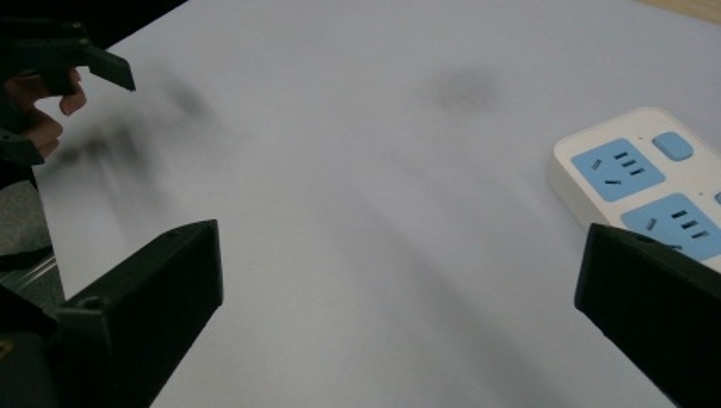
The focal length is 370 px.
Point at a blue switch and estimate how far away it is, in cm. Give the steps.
Pixel: (669, 141)
Opposite edges: (661, 134), (685, 158)
Apparent span = sqrt((685 - 661)^2 + (158 - 134)^2) = 34 px
Actual span ≈ 1.7 cm
Depth = focal length * actual span / apparent span = 370 * 1.7 / 34 = 18.5 cm
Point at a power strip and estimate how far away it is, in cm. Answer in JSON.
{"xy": [635, 174], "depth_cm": 19.8}
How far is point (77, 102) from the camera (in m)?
0.33
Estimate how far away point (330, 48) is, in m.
0.37
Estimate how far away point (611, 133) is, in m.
0.21
